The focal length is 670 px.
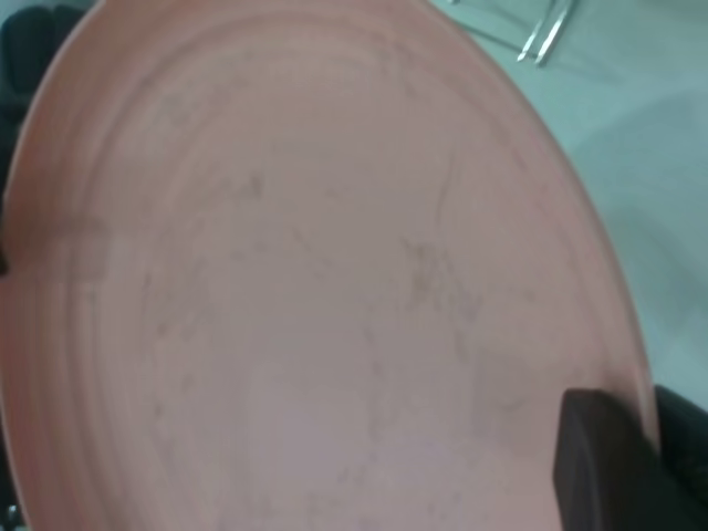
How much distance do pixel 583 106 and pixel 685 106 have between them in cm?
4.9

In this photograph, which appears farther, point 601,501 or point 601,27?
point 601,27

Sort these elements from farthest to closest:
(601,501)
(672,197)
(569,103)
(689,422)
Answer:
(569,103) → (672,197) → (689,422) → (601,501)

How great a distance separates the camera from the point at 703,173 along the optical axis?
250 millimetres

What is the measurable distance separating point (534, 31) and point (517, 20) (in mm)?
15

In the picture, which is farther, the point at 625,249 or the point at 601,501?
the point at 625,249

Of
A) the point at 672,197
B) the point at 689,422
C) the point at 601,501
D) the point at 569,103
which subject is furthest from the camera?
the point at 569,103

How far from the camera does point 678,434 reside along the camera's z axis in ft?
0.369

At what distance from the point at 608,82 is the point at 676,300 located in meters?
0.099

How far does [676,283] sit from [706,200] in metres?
0.032

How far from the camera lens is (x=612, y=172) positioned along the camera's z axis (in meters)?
0.283

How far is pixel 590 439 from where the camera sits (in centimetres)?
10.3

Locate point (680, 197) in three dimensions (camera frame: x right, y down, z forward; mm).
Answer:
(126, -28, 257)

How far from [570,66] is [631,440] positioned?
0.798 ft

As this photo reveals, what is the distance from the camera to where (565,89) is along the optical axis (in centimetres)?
30.9

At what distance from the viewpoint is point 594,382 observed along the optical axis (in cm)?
13.6

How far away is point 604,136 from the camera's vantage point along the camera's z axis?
28.8cm

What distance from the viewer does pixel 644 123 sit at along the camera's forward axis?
273mm

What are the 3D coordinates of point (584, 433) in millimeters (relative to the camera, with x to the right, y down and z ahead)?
(37, 25, 105)

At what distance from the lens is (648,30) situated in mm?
275

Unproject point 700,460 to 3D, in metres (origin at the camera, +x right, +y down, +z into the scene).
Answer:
(0.056, 0.030, 0.107)

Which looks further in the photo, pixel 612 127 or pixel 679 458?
pixel 612 127

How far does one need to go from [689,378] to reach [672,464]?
0.151 meters
